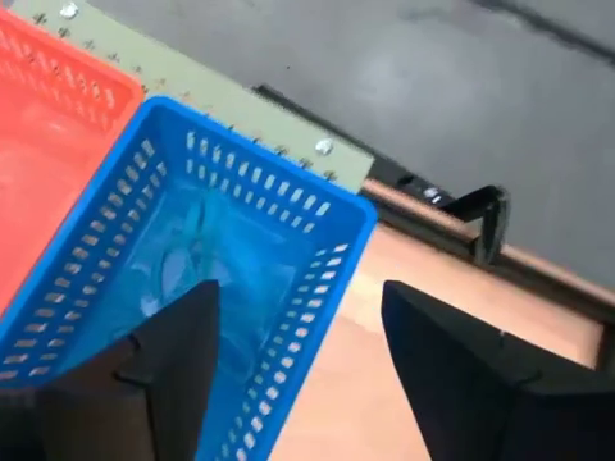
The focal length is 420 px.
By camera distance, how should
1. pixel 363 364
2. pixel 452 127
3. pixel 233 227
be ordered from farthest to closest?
pixel 452 127 > pixel 363 364 > pixel 233 227

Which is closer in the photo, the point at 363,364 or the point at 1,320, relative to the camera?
the point at 1,320

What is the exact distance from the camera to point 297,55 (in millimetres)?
1330

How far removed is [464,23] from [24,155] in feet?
5.309

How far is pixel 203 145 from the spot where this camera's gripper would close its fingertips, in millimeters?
110

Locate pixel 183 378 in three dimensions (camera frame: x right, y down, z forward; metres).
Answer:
(-0.022, 0.026, 0.070)

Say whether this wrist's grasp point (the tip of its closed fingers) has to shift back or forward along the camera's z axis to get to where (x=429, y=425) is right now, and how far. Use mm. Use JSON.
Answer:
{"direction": "back", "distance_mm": 23}

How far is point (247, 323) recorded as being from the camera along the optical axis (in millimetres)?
215

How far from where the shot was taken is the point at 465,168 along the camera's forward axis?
4.512ft

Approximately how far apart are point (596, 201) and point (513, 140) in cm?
33.9

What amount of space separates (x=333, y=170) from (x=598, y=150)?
1.601 m

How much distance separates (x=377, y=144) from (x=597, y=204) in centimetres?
76.7

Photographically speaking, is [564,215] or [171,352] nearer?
[171,352]

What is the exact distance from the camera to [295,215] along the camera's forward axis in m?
0.213

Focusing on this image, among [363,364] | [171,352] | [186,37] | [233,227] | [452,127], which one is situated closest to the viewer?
[171,352]

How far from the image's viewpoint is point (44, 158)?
0.209 meters

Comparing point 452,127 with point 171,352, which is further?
point 452,127

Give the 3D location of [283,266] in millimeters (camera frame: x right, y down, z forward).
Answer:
(-13, 20, 225)

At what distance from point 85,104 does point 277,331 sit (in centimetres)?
15.2

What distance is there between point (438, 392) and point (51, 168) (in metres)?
0.215

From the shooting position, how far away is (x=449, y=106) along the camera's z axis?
1412mm

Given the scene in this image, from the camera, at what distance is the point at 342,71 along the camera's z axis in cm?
135.5

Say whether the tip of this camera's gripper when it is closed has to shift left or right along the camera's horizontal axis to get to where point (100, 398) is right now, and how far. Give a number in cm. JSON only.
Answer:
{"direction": "left", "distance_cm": 2.2}

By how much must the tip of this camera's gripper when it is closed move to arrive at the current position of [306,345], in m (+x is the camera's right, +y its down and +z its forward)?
(0.000, 0.028, 0.061)

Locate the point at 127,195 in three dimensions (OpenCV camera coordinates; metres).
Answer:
(-0.084, -0.016, 0.187)

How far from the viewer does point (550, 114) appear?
58.76 inches

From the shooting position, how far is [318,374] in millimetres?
373
